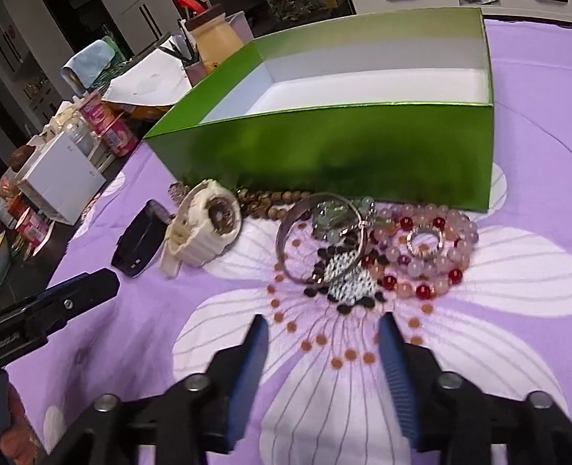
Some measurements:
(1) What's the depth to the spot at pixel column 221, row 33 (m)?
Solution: Approximately 0.390 m.
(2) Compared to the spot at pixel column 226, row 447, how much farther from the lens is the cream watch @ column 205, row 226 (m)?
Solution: Approximately 0.145 m.
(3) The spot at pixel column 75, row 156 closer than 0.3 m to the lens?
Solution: No.
